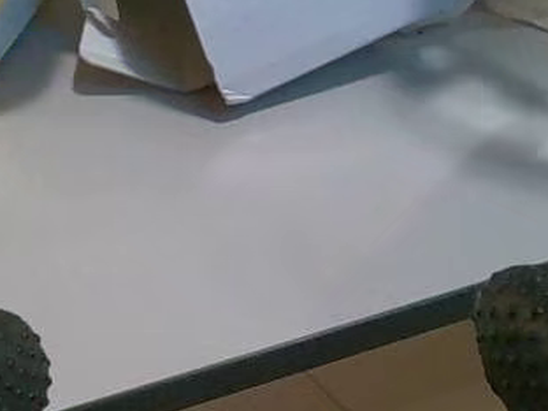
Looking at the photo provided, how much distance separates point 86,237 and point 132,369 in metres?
0.048

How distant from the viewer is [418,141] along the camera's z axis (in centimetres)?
23.5

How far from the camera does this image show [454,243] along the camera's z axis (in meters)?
0.204

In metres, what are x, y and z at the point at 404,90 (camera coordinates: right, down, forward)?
(0.044, -0.038, 0.253)

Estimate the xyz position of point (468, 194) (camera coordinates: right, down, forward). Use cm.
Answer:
(5.7, -0.3, 21.8)

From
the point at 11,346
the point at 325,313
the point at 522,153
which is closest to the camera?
the point at 11,346

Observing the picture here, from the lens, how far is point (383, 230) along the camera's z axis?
0.208 meters

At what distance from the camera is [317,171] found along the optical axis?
22.4 centimetres

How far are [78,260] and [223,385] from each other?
5.7 cm

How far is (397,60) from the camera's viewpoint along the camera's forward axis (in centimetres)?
26.5

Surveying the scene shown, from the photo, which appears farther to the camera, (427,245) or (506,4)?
(506,4)

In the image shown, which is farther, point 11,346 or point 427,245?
point 427,245

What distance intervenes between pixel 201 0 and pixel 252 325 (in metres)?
0.106

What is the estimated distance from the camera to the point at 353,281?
0.637 feet

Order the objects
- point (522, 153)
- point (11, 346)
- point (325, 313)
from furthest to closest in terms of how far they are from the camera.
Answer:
point (522, 153), point (325, 313), point (11, 346)

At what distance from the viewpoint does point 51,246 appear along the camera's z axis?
201 millimetres

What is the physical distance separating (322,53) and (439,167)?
0.057 m

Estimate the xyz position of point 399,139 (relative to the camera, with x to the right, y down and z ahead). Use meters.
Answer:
(0.039, -0.020, 0.235)

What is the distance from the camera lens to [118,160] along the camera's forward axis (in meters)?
0.227

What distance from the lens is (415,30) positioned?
278 mm

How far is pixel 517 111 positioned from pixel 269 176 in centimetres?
8.7

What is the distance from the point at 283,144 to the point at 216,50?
3.8 cm
